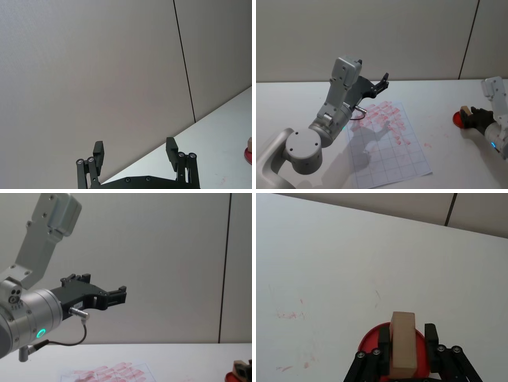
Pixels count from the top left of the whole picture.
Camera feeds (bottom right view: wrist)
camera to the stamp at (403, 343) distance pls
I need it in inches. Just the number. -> 6.2
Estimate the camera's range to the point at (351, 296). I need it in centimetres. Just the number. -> 24.1
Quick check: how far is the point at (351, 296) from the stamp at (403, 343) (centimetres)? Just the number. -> 10.1
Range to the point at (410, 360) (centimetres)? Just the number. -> 15.1
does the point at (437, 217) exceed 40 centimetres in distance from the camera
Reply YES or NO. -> NO
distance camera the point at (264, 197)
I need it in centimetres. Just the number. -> 32.9
